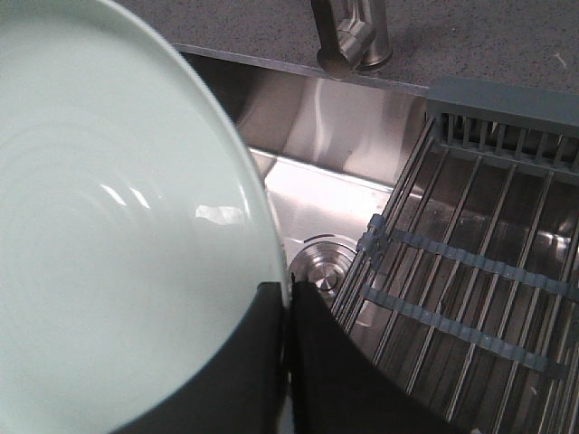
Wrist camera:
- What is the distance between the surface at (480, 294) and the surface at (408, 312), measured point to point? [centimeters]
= 6.6
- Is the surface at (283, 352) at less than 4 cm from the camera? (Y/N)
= N.
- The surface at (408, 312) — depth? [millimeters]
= 423
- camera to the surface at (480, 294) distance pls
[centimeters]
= 41.0
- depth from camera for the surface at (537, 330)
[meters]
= 0.382
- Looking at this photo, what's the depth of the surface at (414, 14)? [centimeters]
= 53.6
